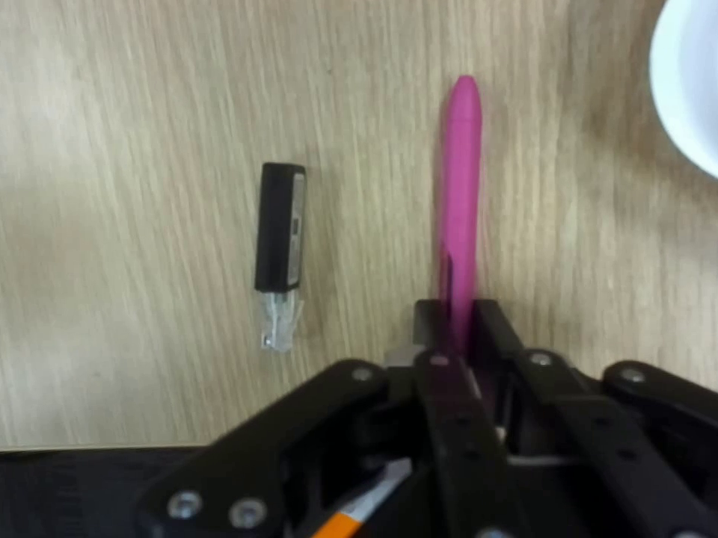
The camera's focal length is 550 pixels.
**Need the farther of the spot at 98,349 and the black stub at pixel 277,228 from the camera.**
spot at 98,349

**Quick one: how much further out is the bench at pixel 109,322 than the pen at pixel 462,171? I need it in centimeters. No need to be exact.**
4

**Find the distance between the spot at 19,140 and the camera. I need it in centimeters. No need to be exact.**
19

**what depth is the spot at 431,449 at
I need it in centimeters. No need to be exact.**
9

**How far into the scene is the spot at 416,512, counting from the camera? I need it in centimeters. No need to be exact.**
8

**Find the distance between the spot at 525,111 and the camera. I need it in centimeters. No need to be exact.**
16

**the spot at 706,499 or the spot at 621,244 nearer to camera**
spot at 706,499

